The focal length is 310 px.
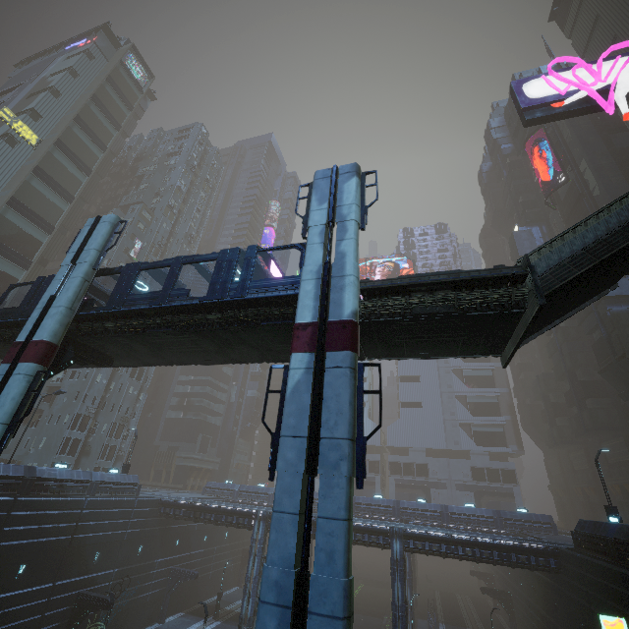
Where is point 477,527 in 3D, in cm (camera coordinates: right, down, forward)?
(1978, 2588, 3825)

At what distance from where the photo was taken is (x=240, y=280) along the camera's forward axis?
46.5 feet

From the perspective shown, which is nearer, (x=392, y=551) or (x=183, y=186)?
(x=392, y=551)

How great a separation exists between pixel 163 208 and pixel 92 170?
12353 mm

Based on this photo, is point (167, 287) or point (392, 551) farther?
point (392, 551)

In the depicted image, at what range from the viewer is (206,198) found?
7319cm

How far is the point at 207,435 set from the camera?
224ft

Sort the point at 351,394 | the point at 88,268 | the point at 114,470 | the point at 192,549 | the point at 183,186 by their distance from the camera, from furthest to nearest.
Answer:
the point at 183,186
the point at 192,549
the point at 114,470
the point at 88,268
the point at 351,394

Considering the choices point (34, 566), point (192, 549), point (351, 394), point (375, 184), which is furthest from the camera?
point (192, 549)

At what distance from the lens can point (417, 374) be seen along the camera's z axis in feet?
245

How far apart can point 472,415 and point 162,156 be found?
89.1 m

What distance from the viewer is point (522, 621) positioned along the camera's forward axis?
36.8 m

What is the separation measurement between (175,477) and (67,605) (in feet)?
119

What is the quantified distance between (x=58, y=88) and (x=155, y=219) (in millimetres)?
21975

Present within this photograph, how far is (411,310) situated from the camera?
11.5 m

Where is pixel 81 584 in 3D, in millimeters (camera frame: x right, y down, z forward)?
(-20445, 23630, 27547)

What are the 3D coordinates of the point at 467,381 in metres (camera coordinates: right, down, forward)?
(34.65, 15.27, 71.31)

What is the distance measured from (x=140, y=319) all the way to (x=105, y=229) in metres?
6.56

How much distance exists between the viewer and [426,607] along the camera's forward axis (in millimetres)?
48406

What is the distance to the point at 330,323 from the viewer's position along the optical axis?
10.3 metres

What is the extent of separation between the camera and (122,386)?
161 feet

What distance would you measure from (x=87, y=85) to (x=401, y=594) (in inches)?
3186
